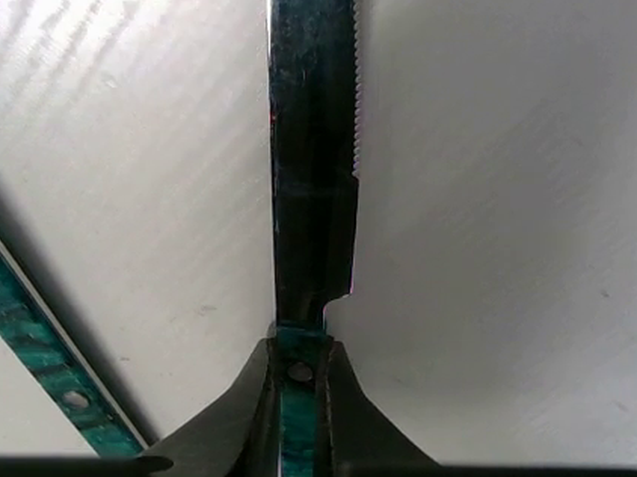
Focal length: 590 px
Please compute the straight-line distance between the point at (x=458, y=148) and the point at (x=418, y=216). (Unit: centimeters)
1.7 cm.
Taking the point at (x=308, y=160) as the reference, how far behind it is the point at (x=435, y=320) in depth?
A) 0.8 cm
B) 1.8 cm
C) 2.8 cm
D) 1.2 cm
C
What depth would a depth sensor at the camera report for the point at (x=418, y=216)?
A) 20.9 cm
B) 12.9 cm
B
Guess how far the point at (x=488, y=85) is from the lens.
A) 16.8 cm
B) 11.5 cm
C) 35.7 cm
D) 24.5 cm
B
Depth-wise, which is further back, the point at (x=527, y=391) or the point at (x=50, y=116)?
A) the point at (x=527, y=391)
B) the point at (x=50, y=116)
A
